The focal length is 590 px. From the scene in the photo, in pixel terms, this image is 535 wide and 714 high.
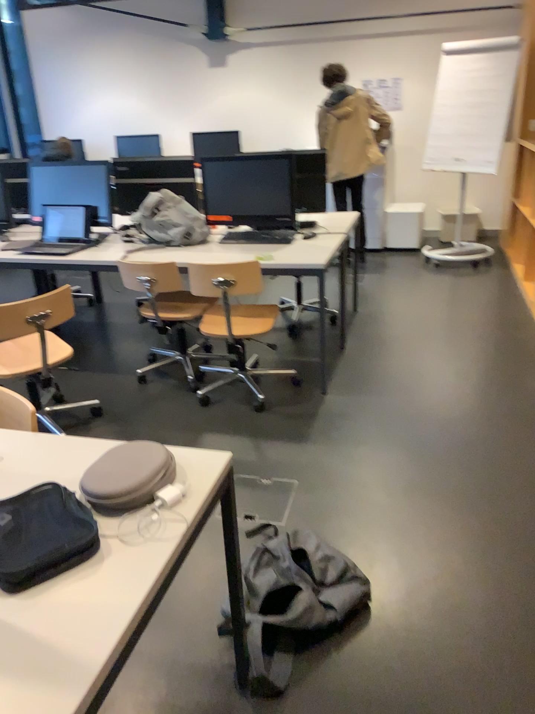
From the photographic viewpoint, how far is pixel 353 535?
85.0 inches

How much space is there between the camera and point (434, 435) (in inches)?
108

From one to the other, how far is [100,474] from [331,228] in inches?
106

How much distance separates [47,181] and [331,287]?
1.91 metres

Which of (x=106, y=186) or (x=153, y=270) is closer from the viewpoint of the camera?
(x=153, y=270)

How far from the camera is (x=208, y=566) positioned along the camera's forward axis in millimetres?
2029

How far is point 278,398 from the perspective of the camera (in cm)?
317

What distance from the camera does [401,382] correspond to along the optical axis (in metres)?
3.26

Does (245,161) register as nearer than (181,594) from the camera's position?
No

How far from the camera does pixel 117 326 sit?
4352mm

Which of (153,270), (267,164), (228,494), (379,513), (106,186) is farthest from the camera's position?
(106,186)

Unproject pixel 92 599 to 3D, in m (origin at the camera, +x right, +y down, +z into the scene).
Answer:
(-0.29, 0.41, 0.97)

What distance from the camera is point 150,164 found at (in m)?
3.98

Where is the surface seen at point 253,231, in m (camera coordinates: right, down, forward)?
(-0.08, -0.71, 3.56)

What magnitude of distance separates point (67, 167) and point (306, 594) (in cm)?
302

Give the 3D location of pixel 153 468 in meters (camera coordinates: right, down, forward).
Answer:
(-0.24, 0.25, 1.23)

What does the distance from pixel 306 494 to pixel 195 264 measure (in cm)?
128

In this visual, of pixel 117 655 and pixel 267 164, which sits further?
pixel 267 164

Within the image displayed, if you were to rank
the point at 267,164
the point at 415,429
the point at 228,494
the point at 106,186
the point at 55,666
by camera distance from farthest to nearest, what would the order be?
1. the point at 106,186
2. the point at 267,164
3. the point at 415,429
4. the point at 228,494
5. the point at 55,666

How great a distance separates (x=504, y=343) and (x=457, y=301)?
0.83 m

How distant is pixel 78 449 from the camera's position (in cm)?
139

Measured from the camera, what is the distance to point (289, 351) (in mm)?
3701

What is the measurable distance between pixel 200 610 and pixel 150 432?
3.84 ft
